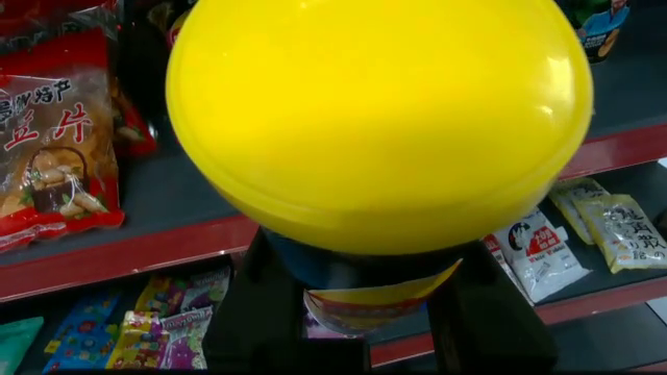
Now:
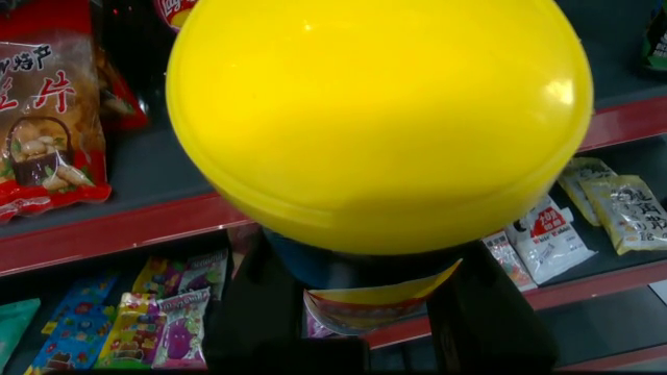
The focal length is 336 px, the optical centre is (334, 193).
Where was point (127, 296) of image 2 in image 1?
[130, 314]
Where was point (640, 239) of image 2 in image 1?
[633, 257]
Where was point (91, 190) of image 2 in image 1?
[105, 216]
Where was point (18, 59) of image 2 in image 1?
[39, 92]
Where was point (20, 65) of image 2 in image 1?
[40, 97]
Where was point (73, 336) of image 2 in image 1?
[76, 355]
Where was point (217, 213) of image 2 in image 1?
[220, 238]
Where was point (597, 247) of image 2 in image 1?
[592, 265]
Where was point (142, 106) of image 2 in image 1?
[152, 133]
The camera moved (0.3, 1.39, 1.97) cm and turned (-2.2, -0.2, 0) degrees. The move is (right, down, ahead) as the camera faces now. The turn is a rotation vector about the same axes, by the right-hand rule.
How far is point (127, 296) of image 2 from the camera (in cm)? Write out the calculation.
Same point in image 1: (130, 314)
Lens distortion: small
Without the rotation = (130, 314) rotated by (2.2, 0.2, 0) degrees = (134, 299)
Disparity in x = 134 - 127 = 7 px, too small to triangulate
Estimated depth ~ 70.3 cm
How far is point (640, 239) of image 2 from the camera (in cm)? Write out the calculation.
Same point in image 1: (633, 257)
Lens distortion: small
Without the rotation = (633, 257) rotated by (2.2, 0.2, 0) degrees = (633, 244)
Disparity in x = 633 - 640 = -7 px, too small to triangulate
Estimated depth ~ 65.1 cm
